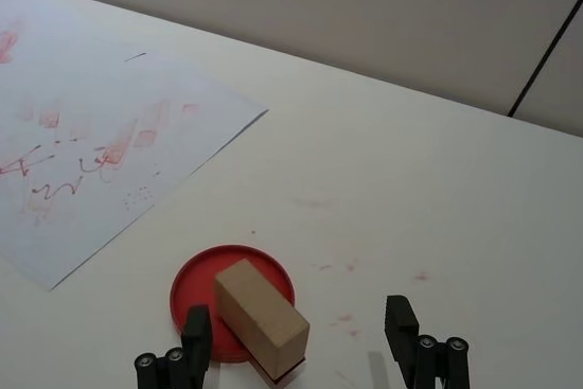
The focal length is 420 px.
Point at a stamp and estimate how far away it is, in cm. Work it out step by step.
Location: (259, 320)
Endpoints: (219, 272), (300, 362)
Size in the image = sqrt((300 - 219)**2 + (362 - 272)**2) = 121 px
Physical size ~ 5.7 cm
Distance = focal length * physical size / size in the image = 420 * 5.7 / 121 = 19.8 cm
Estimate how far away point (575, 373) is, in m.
0.230
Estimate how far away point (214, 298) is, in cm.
22.1
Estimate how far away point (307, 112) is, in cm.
35.5
